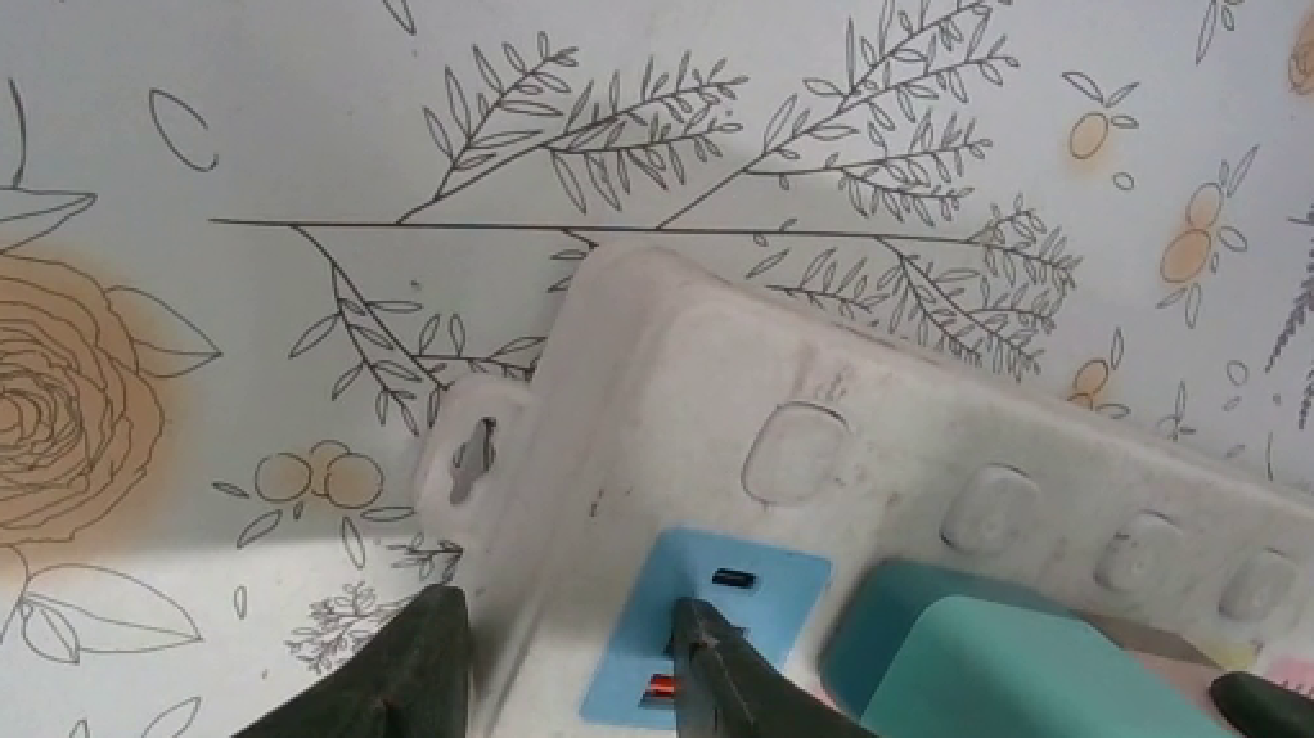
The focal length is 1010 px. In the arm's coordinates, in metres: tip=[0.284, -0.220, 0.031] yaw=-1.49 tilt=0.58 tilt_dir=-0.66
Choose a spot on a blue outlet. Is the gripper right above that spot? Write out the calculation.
Blue outlet: pixel (700, 567)
Going straight down, the gripper lands at: (566, 612)
Error right in the picture ≈ 0.018 m
Error up in the picture ≈ 0.008 m
Picture right, in the arm's axes = (cos(yaw), sin(yaw)) = (cos(-1.49), sin(-1.49)) = (0.081, -0.997)
Picture up, in the arm's axes = (-sin(yaw), cos(yaw)) = (0.997, 0.081)
Move = error right · picture right + error up · picture up = 0.018 · (0.081, -0.997) + 0.008 · (0.997, 0.081) = (0.009, -0.017) m
Target = tip + move = (0.284, -0.220) + (0.009, -0.017) = (0.293, -0.237) m
Length of the move = √(0.009² + (-0.017)²) = 0.019 m
Lined up (within 0.02 m)? 0.019 < 0.02, so yes
